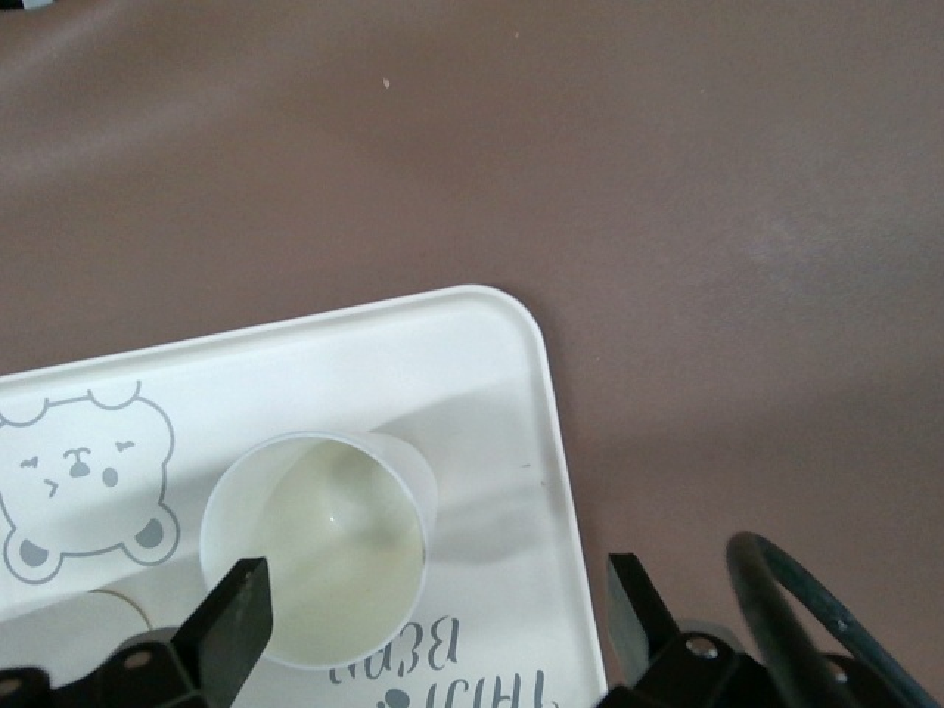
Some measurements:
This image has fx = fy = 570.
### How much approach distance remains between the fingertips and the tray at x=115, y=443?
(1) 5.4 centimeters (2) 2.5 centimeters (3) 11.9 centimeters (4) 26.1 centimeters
(3) 11.9 centimeters

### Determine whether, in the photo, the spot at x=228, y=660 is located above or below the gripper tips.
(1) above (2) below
(2) below

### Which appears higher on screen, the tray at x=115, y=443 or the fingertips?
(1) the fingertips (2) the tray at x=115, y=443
(2) the tray at x=115, y=443

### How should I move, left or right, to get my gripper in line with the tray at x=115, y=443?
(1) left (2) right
(1) left

